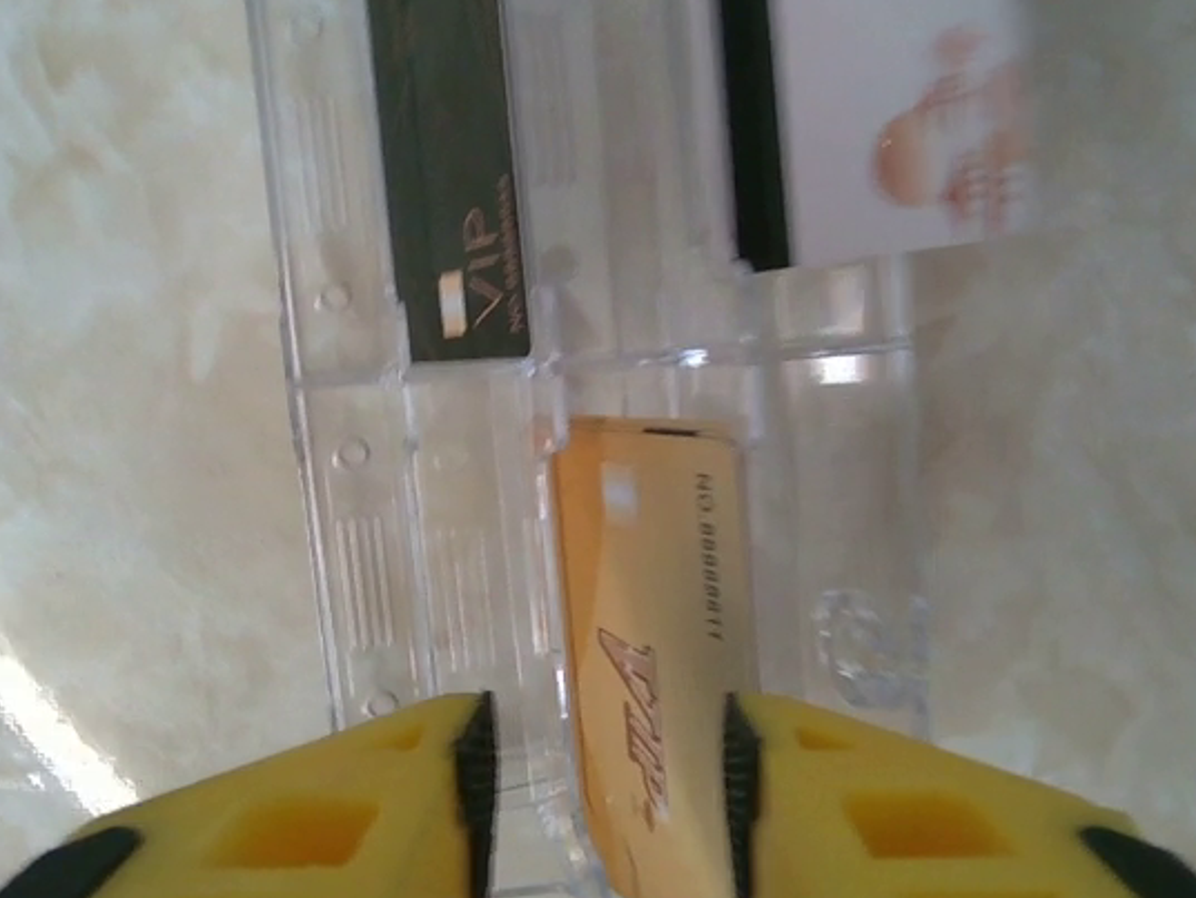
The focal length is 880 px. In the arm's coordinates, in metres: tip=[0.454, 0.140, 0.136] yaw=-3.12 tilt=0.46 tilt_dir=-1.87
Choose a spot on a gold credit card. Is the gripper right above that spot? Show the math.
Gold credit card: pixel (651, 620)
Where the gripper would land: (553, 597)
Offset right in the image: about 0.013 m
Offset up in the image: about 0.001 m
Image right, in the arm's axes = (cos(yaw), sin(yaw)) = (cos(-3.12), sin(-3.12)) = (-1.000, -0.022)
Image up, in the arm's axes = (-sin(yaw), cos(yaw)) = (0.022, -1.000)
Move = offset right * image right + offset up * image up = 0.013 * (-1.000, -0.022) + 0.001 * (0.022, -1.000) = (-0.013, -0.001) m
Target = tip + move = (0.454, 0.140) + (-0.013, -0.001) = (0.441, 0.139) m
Distance to move = sqrt((-0.013)^2 + (-0.001)^2) = 0.013 m
Lined up (within 0.02 m)? 0.013 < 0.02, so yes
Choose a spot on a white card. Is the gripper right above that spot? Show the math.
White card: pixel (874, 41)
Where the gripper would land: (553, 597)
Offset right in the image: about 0.039 m
Offset up in the image: about 0.083 m
Image right, in the arm's axes = (cos(yaw), sin(yaw)) = (cos(-3.12), sin(-3.12)) = (-1.000, -0.022)
Image up, in the arm's axes = (-sin(yaw), cos(yaw)) = (0.022, -1.000)
Move = offset right * image right + offset up * image up = 0.039 * (-1.000, -0.022) + 0.083 * (0.022, -1.000) = (-0.037, -0.084) m
Target = tip + move = (0.454, 0.140) + (-0.037, -0.084) = (0.417, 0.056) m
Distance to move = sqrt((-0.037)^2 + (-0.084)^2) = 0.092 m
Lined up (within 0.02 m)? 0.092 >= 0.02, so no
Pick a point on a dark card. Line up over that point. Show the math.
Dark card: pixel (439, 108)
Where the gripper would land: (553, 597)
Offset right in the image: about -0.019 m
Offset up in the image: about 0.085 m
Image right, in the arm's axes = (cos(yaw), sin(yaw)) = (cos(-3.12), sin(-3.12)) = (-1.000, -0.022)
Image up, in the arm's axes = (-sin(yaw), cos(yaw)) = (0.022, -1.000)
Move = offset right * image right + offset up * image up = -0.019 * (-1.000, -0.022) + 0.085 * (0.022, -1.000) = (0.021, -0.085) m
Target = tip + move = (0.454, 0.140) + (0.021, -0.085) = (0.475, 0.055) m
Distance to move = sqrt(0.021^2 + (-0.085)^2) = 0.088 m
Already lined up (within 0.02 m)? 0.088 >= 0.02, so no
